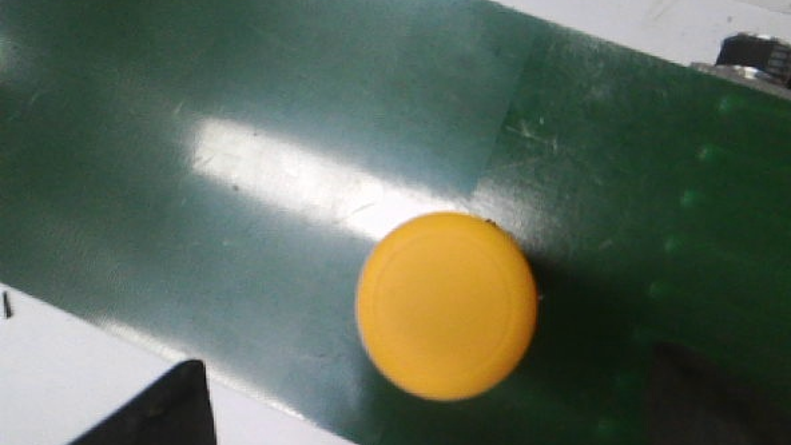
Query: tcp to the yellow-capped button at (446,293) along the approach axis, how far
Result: approx. 0.029 m
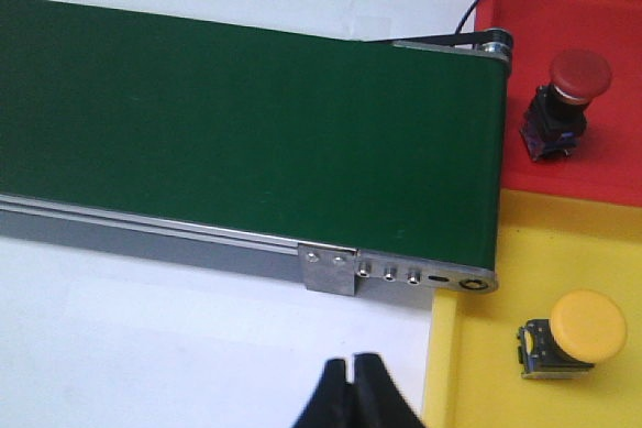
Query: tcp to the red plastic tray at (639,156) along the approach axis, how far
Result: approx. 0.309 m
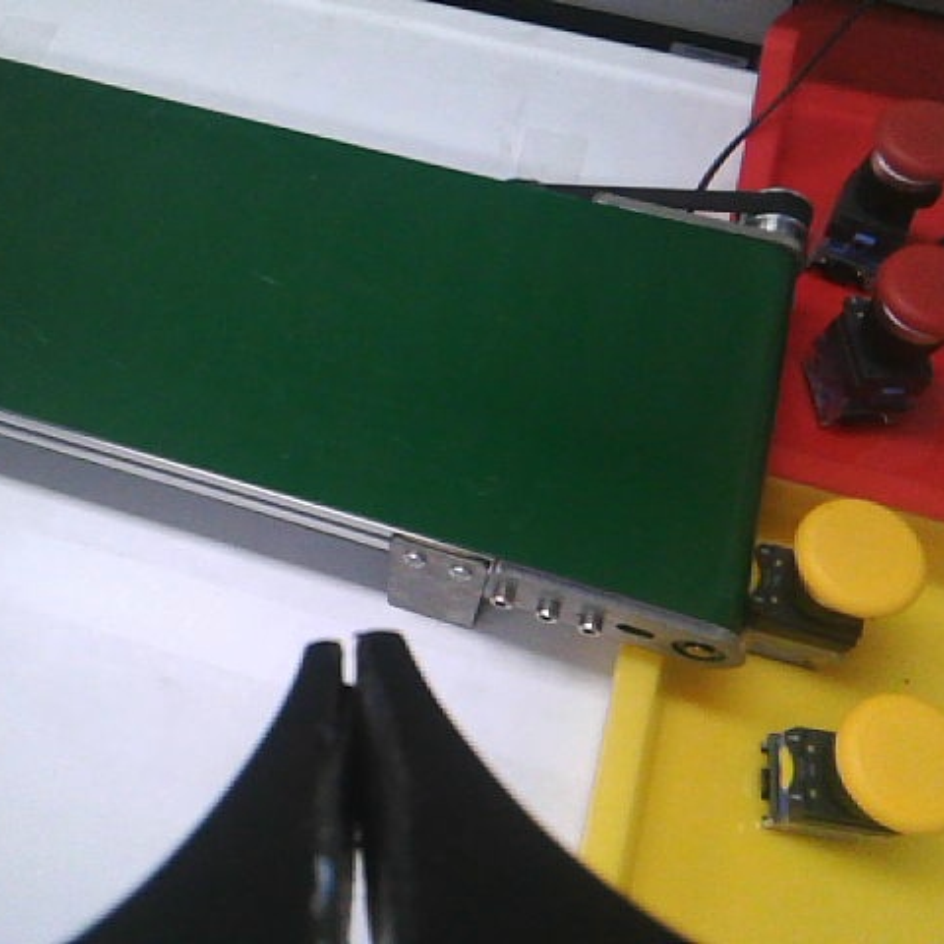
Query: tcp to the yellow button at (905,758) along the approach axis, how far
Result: approx. 0.126 m
